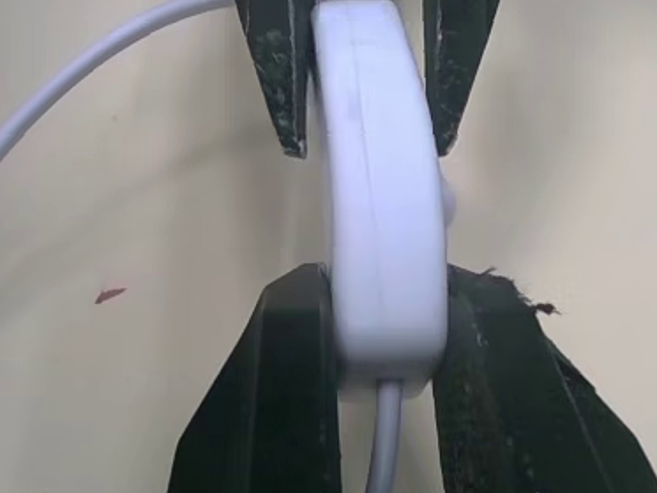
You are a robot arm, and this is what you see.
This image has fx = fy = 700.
Prompt: Tell me if the switch at (377, 200) is nearer to the camera than 6cm.
Response: no

Prompt: Looking at this photo, is the spot at pixel (375, 221) farther from the camera than the spot at pixel (267, 255)?
Response: no

Prompt: what depth is the spot at pixel (419, 364) at
[cm] Roughly is fine. Answer in a sentence.
Response: That's 8cm.

Prompt: Report the depth value at the spot at pixel (361, 78). [cm] Roughly is fine. Tell me briefly.
Response: Depth: 9cm.

Prompt: Could you tell me how far apart the switch at (377, 200) and the spot at pixel (138, 379) really are? [cm] Roughly is fine. Tell me briefly.
Response: approx 9cm

Prompt: What's the as-the-crow-flies distance from the spot at pixel (138, 96) to the spot at pixel (48, 428)? [cm] Roughly is fine. Tell me briefly.
Response: ~9cm

Prompt: So how far away from us is the spot at pixel (48, 428) in this picture? [cm] Roughly is fine. Answer in a sentence.
Response: Its depth is about 14cm.

